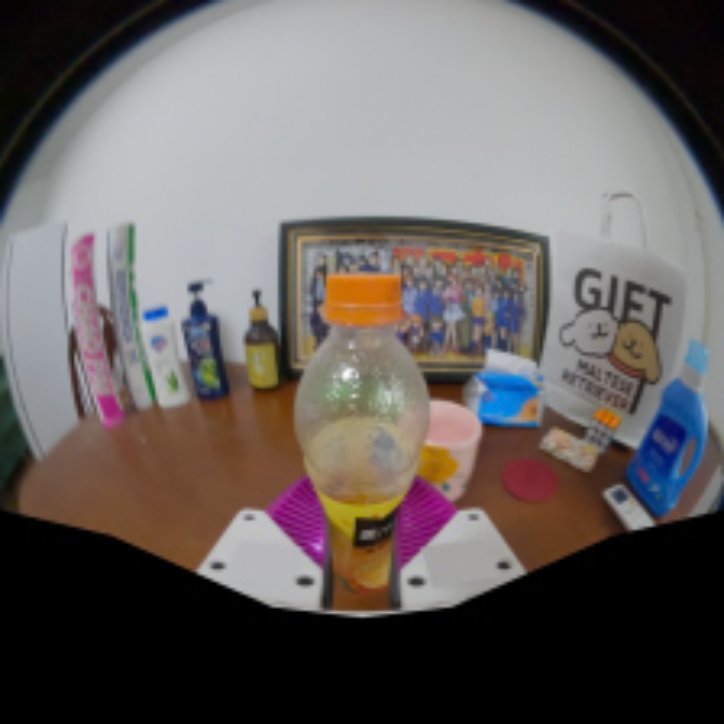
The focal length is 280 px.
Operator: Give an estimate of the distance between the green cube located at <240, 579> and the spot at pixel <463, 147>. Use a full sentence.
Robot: I don't see the green cube anywhere in the frame.
Operator: What is the depth value of the spot at pixel <214, 383>? Use a full sentence.
Robot: The depth of the spot at pixel <214, 383> is 20.0 in.
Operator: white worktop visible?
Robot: no
Operator: Need to know the nearer one: the spot at pixel <363, 337> or the spot at pixel <412, 208>. Use a full sentence.
Robot: In this photo, of the spot at pixel <363, 337> and the spot at pixel <412, 208>, the one closer to the camera is the spot at pixel <363, 337>.
Operator: Give the depth of the framed group photograph located at <415, 298> relative to the camera. Use a full sentence.
Robot: The camera's distance to the framed group photograph located at <415, 298> comes out to 22.8 in.
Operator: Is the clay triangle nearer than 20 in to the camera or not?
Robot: The camera can't see the clay triangle from here.
Operator: At which pixel can you see a light blue box, and how far away, in inches?
Robot: <505, 399>, 17.5 in
Operator: Camera distance of the small cup? Use a full sentence.
Robot: The small cup lies at roughly 10.5 in from the camera.
Operator: Where in the image can you see the brown wooden desk?
Robot: <163, 486>
